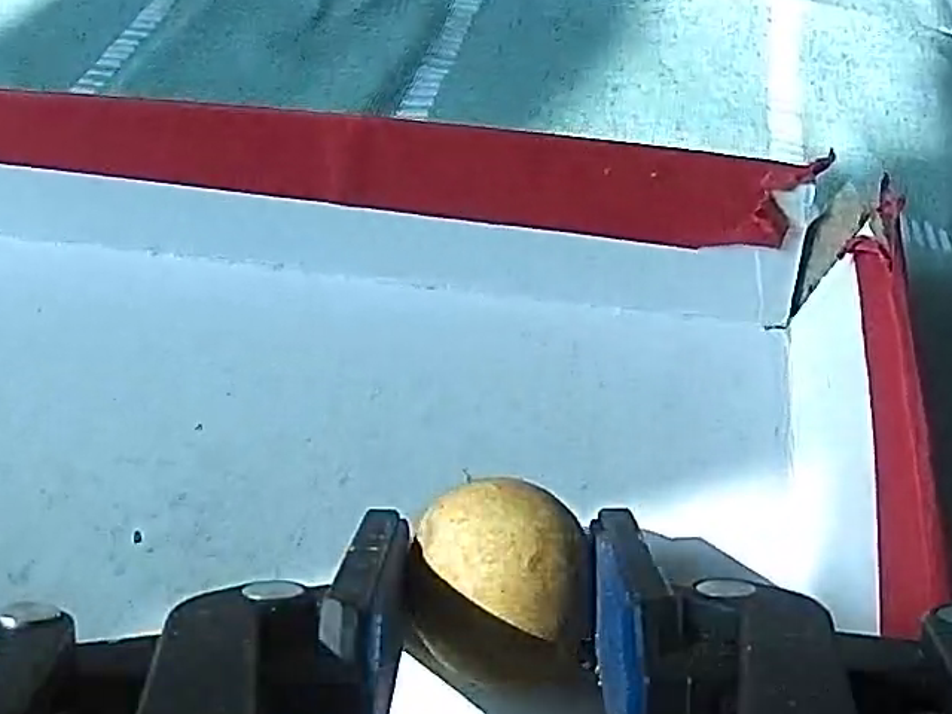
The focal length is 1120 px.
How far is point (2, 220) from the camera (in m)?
0.23
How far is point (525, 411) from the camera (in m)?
0.20
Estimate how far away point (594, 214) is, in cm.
20.9
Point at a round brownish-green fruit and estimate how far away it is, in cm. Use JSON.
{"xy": [494, 594], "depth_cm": 12.6}
